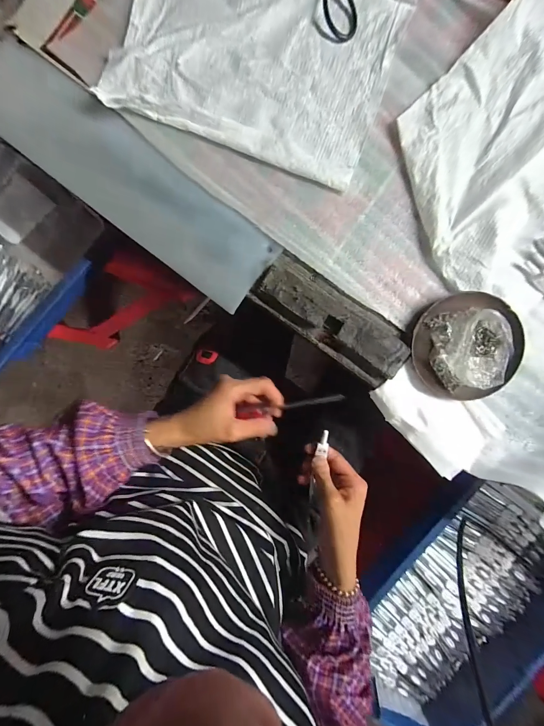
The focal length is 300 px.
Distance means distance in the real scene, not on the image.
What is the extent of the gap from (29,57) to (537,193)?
546 millimetres

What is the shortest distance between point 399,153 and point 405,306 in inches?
6.37

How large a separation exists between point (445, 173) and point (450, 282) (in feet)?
0.389

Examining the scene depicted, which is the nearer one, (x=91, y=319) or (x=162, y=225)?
(x=162, y=225)

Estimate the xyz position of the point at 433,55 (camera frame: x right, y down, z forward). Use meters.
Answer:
(0.167, -0.318, 0.314)

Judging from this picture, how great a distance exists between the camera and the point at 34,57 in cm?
30.8

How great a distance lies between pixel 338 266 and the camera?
0.338m

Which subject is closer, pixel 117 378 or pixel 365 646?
pixel 365 646

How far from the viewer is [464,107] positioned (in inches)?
12.68

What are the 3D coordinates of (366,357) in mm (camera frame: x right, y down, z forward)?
(104, -6, 333)

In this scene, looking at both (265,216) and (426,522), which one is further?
(426,522)

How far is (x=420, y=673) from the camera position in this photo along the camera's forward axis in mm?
535

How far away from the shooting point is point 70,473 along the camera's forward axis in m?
0.291

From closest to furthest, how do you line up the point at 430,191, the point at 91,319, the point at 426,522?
the point at 430,191, the point at 426,522, the point at 91,319

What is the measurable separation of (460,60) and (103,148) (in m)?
0.383

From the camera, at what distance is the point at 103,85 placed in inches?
12.04

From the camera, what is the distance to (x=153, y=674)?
173 millimetres

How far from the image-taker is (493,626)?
0.515 metres

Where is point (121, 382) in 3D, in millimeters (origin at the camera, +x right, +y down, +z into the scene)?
(-476, 63, 962)

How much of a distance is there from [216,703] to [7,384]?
3.765ft

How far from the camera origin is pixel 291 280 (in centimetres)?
32.3

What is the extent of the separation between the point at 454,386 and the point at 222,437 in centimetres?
26.2

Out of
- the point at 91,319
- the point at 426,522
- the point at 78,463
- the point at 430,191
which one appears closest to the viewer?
the point at 78,463
